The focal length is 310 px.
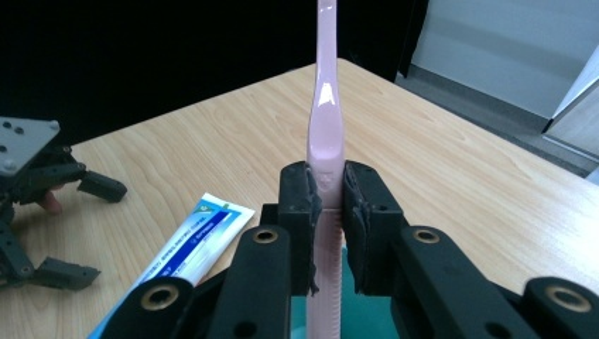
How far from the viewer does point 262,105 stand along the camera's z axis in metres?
0.454

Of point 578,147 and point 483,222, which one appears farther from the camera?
point 578,147

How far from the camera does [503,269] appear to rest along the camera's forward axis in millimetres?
258

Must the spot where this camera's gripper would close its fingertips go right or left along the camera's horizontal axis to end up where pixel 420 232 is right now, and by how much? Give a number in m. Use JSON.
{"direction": "right", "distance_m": 0.020}

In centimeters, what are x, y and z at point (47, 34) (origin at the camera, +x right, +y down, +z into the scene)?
(-49.0, -26.5, 59.5)

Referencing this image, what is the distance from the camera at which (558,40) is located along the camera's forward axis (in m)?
1.157

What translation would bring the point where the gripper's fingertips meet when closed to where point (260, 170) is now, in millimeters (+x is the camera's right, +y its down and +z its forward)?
(-52, -8, 243)

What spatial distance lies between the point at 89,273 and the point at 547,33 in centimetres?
157.9

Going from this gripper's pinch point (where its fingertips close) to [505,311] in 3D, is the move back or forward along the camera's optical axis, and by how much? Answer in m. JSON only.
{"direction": "back", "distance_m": 0.063}

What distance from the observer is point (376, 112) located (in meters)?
0.434

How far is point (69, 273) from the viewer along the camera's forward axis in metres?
0.233

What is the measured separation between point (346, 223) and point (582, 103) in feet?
6.625

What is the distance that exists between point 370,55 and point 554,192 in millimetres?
1091

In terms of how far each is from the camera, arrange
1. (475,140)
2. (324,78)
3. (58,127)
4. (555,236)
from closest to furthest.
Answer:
1. (324,78)
2. (58,127)
3. (555,236)
4. (475,140)

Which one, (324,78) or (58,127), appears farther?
(58,127)

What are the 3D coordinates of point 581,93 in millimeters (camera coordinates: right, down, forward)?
(1332, -359, 1433)

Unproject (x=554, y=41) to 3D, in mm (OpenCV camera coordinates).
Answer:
(983, -494, 1168)

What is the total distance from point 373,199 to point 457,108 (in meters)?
1.660

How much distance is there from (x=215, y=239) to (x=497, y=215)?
270 millimetres

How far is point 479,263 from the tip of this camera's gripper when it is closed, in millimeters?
221

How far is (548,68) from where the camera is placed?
121.9 cm

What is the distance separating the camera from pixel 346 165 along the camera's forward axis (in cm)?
10.0

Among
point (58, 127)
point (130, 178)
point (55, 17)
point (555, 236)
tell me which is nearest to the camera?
point (58, 127)

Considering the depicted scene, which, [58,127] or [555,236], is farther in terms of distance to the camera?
[555,236]

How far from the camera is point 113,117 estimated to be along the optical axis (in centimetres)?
74.7

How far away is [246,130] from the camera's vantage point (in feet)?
1.343

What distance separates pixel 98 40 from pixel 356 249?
778mm
